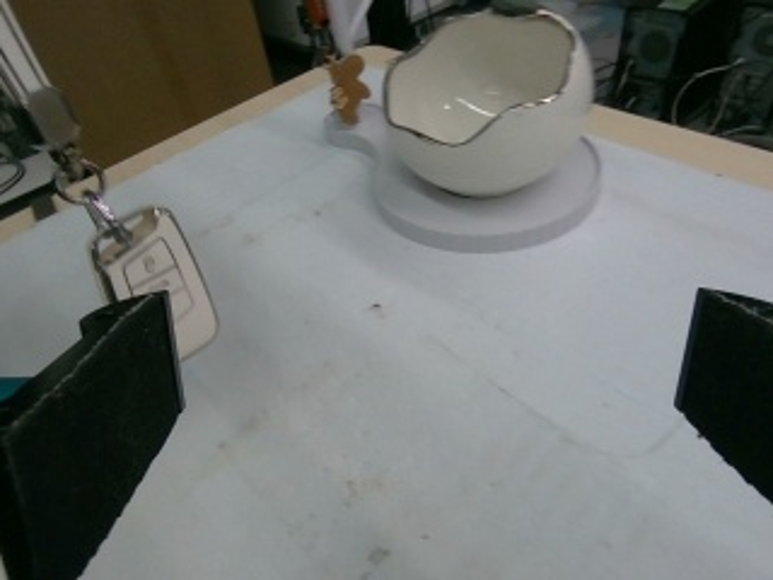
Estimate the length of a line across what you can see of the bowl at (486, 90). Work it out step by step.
Physical size ≈ 13.2 cm
Edge pixels: (385, 103), (590, 103)
Size in the image = 590 − 385 = 205 px
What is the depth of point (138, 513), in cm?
25.1
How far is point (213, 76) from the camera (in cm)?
184.1
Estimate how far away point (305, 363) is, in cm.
30.2
